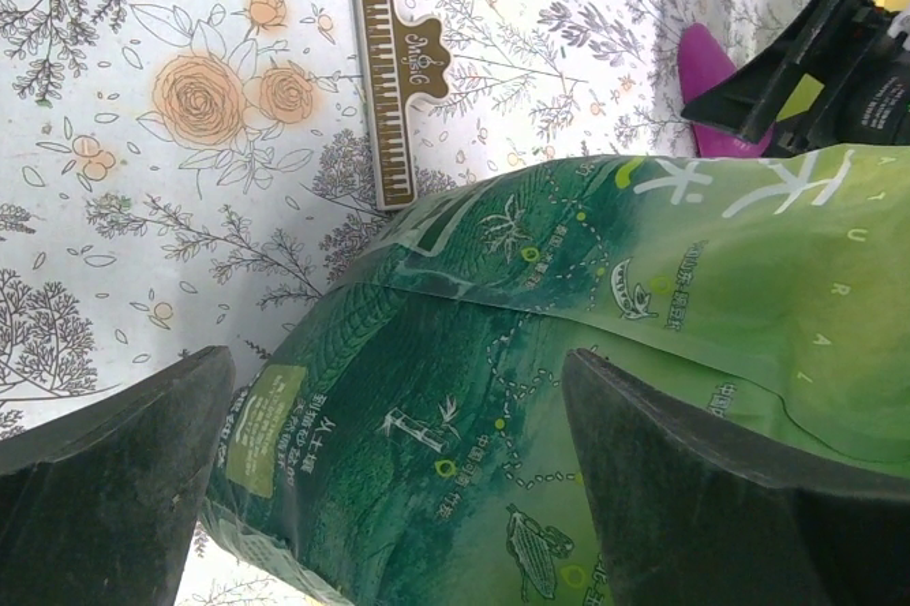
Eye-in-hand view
**Question:** Are the gripper fingertips closer than 46 mm to the green bag at (x=763, y=279)? (yes/no)
**Answer:** No

**Question:** The purple scoop at (x=707, y=66) sideways from the fingers: how far? Use mm.
**Answer:** Close to 236 mm to the right.

**Question:** With 700 mm more along my pointing direction, would I still be short of the purple scoop at (x=707, y=66)? (yes/no)
**Answer:** No

